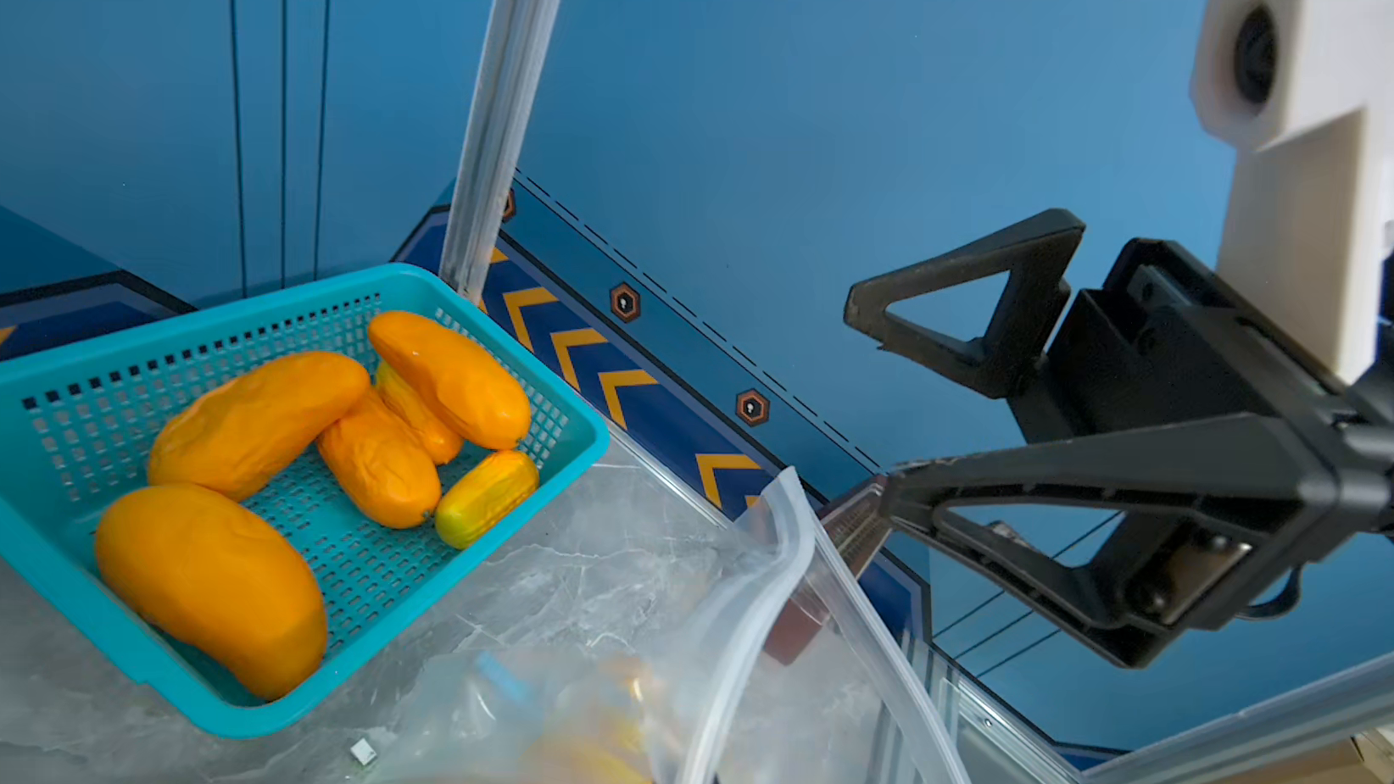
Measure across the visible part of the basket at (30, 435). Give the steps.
True size ≈ 36.2 cm
Edges: (53, 604), (429, 274)
Apparent size = √((429 − 53)² + (604 − 274)²) = 500 px
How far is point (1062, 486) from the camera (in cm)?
13.2
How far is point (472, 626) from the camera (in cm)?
47.3
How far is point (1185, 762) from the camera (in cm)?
64.2
